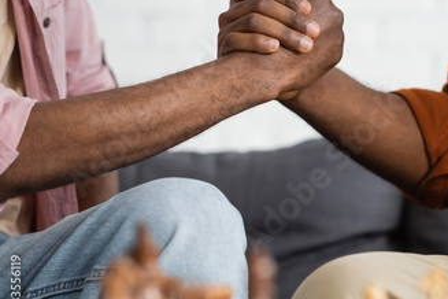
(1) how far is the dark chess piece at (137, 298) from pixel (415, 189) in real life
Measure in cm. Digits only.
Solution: 59
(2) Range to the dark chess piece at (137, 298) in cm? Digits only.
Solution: 80
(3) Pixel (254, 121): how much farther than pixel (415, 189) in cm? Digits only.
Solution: 63
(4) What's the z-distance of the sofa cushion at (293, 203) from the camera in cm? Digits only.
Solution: 167
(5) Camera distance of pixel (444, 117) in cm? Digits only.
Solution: 134
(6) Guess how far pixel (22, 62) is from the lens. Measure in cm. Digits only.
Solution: 128
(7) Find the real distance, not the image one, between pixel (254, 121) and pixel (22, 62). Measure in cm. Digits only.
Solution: 72
